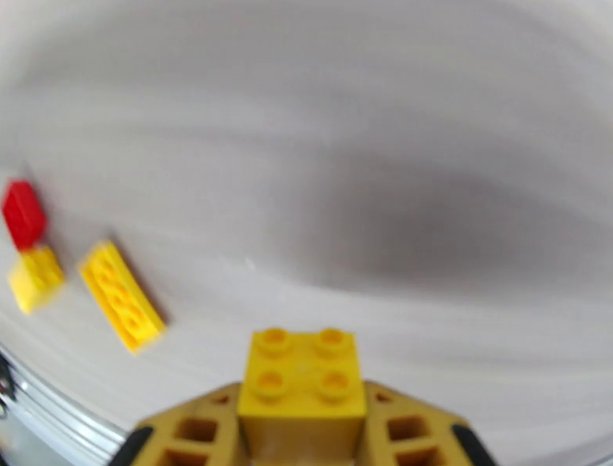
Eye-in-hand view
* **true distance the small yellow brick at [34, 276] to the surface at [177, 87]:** 15.9 cm
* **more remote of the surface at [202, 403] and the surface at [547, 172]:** the surface at [547, 172]
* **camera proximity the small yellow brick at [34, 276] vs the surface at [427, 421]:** the surface at [427, 421]
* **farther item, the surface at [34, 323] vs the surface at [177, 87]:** the surface at [34, 323]
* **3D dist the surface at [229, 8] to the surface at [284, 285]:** 16.1 cm
